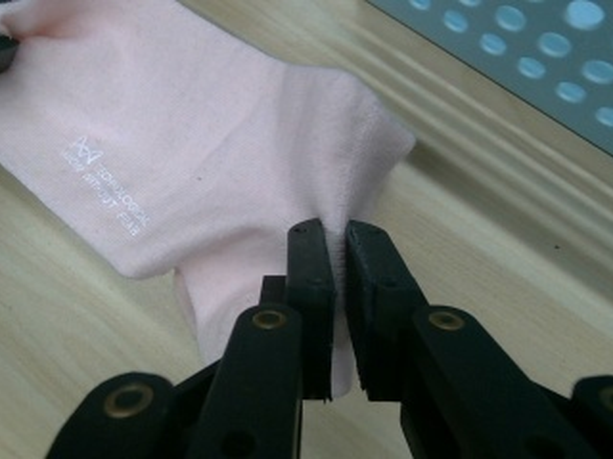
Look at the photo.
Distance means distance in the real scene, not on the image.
Can you measure the point at x=8, y=69 to the point at x=272, y=35?
9.6 centimeters

Which would the camera see as farther away: the point at x=272, y=35 or the point at x=186, y=92?
the point at x=272, y=35

farther from camera: the point at x=8, y=69 than the point at x=192, y=366? Write 1 for yes and 0 for no.
0

Is the gap between the camera and the point at x=230, y=111 smaller than 26 centimeters? Write 1 for yes and 0 for no.
1

What margin of depth does the point at x=248, y=23 have over the point at x=284, y=94?
6.0 centimeters

Estimate, in the real 3D scene, the distance from the point at x=284, y=94 to the point at x=248, y=23.
8.0 centimeters

